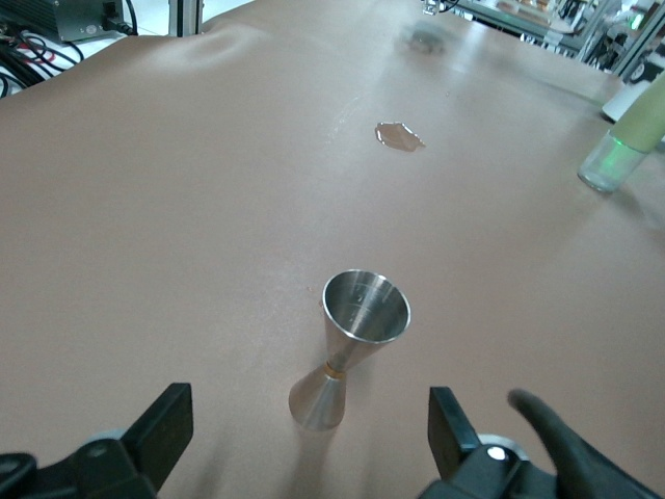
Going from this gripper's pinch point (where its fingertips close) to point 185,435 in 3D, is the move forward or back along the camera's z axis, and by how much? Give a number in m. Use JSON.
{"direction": "back", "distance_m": 0.019}

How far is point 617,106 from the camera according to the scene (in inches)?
41.41

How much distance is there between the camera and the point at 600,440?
0.335m

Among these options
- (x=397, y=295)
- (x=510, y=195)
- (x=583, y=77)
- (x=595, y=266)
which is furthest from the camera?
(x=583, y=77)

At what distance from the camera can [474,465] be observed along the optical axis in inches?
3.93

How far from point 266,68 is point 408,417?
2.044 ft

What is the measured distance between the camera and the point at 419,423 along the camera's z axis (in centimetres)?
30.2

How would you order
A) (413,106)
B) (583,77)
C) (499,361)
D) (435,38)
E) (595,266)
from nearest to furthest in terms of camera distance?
(499,361) < (595,266) < (413,106) < (435,38) < (583,77)

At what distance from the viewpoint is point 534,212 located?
1.935 feet

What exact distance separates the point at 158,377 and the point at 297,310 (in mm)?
120

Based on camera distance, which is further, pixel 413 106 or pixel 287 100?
pixel 413 106

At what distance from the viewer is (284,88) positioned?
2.165ft

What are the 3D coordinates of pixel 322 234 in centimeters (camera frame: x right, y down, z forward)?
(-1.4, -2.1, 42.7)

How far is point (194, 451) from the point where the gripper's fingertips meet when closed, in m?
0.129

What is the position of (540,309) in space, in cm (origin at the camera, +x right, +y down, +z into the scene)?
(22.3, 6.0, 43.6)

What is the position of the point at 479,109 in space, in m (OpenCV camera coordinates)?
(0.305, -0.307, 0.851)

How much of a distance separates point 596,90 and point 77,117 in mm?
1465

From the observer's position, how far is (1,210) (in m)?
0.336

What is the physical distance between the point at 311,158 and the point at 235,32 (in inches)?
17.11

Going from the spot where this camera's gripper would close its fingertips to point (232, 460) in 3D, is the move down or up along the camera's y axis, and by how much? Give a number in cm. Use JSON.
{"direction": "down", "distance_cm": 6.6}

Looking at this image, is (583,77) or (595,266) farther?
(583,77)

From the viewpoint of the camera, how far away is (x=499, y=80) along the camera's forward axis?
3.472 feet

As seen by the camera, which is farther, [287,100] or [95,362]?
[287,100]

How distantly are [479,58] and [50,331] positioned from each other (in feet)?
4.100

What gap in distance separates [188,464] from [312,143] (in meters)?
0.424

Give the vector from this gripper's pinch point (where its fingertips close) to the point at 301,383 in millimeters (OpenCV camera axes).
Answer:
(-14, 32, 130)

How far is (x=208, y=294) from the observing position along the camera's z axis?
33.4 cm
